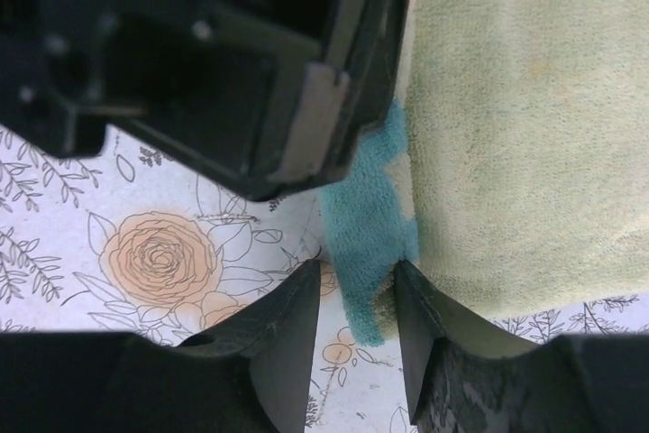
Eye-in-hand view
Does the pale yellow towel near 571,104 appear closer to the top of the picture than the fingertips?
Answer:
Yep.
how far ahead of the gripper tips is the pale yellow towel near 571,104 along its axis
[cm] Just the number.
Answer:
3.2
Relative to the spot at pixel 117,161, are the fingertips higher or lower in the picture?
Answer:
Lower.
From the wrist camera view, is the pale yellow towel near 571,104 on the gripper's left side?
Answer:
Nope.
